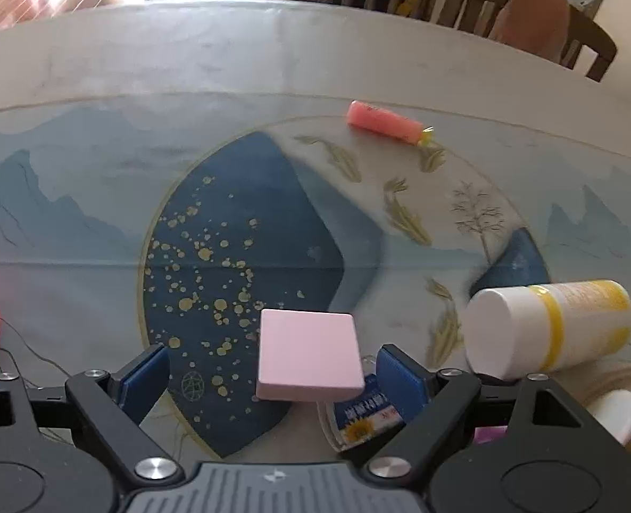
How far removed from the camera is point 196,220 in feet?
0.662

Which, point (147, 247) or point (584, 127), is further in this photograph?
point (584, 127)

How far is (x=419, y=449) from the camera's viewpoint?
65 millimetres

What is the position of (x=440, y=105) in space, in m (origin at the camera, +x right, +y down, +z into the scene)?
(0.105, -0.122, 0.300)

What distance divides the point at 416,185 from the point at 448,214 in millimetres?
27

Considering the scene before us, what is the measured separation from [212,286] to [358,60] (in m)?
0.242

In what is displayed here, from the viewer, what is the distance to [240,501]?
5.0 cm

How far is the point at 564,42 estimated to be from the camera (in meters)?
0.716

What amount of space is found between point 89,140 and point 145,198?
6.9 cm

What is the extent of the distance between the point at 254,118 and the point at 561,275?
0.231 meters

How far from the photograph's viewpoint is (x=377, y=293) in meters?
0.199

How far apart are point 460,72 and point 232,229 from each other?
0.939ft

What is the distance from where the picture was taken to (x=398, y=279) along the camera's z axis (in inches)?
8.08

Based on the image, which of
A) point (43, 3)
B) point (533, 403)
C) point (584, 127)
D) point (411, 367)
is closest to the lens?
point (533, 403)

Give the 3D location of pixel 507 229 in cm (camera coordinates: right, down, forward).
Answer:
(12.7, -1.7, 24.1)

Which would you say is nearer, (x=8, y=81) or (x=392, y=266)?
(x=392, y=266)

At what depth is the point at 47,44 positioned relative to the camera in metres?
0.275

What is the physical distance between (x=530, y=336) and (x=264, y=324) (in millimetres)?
116

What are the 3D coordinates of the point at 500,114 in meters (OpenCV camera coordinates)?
(0.170, -0.126, 0.316)

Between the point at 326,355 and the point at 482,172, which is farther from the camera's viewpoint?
the point at 482,172

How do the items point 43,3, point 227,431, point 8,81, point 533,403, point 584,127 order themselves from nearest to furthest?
1. point 533,403
2. point 227,431
3. point 8,81
4. point 584,127
5. point 43,3

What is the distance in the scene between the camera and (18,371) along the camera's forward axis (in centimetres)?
14.1

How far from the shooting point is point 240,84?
27.0 centimetres
